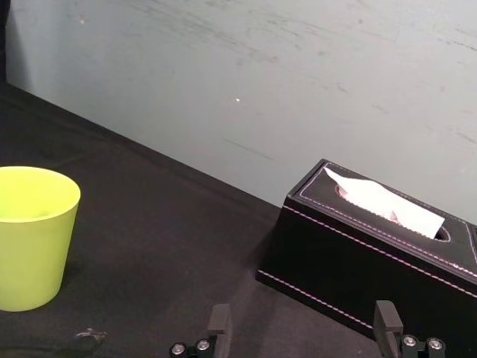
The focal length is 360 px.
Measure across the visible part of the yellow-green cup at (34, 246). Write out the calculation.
Real size ≈ 9.6 cm
Edges: (34, 167), (34, 308)
Apparent size = 308 - 167 = 141 px
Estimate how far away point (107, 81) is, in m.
0.804
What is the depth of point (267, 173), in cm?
74.7
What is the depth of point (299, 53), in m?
0.642
